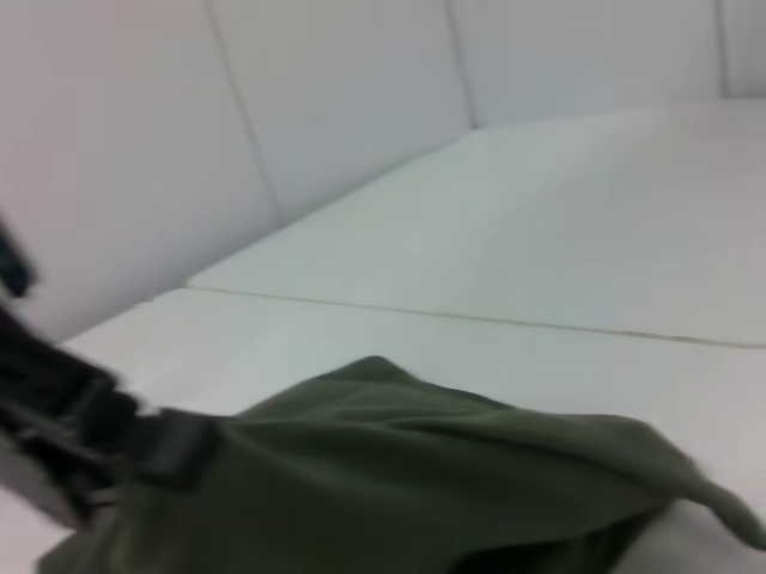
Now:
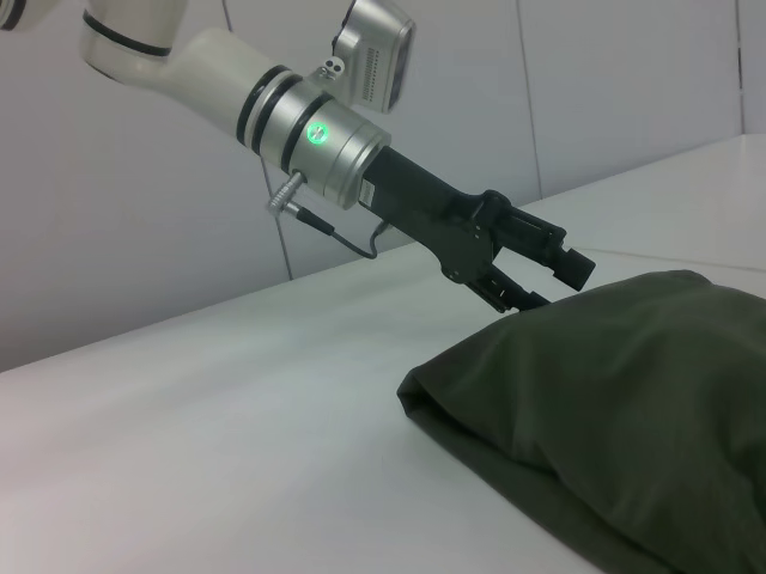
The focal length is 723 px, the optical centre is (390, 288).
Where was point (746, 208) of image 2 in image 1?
[461, 229]
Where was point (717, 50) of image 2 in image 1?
[432, 51]
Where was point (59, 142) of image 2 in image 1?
out of view
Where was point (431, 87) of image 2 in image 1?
[127, 130]
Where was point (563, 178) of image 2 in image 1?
[300, 203]
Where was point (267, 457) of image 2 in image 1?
out of view
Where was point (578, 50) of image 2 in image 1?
[290, 68]
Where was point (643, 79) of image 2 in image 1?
[364, 89]
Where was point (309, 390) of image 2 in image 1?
out of view
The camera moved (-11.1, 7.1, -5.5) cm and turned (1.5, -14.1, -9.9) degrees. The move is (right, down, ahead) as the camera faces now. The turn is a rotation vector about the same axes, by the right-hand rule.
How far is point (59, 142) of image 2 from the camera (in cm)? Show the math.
Match in image 1: out of view, so can't triangulate
Estimated depth: about 78.8 cm
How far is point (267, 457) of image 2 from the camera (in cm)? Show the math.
Match in image 1: out of view, so can't triangulate
Estimated depth: about 44.0 cm
